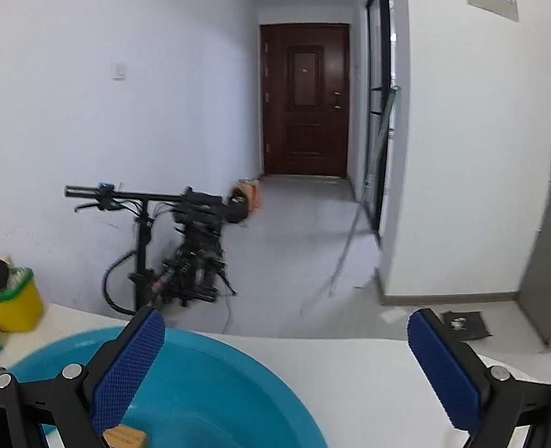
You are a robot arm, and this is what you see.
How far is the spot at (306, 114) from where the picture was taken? 3789 mm.
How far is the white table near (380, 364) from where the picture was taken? 361 mm.
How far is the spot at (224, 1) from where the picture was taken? 2060 mm.
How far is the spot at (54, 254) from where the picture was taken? 811 mm.
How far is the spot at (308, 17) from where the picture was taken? 3150 mm.
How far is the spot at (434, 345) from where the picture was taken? 83 mm.
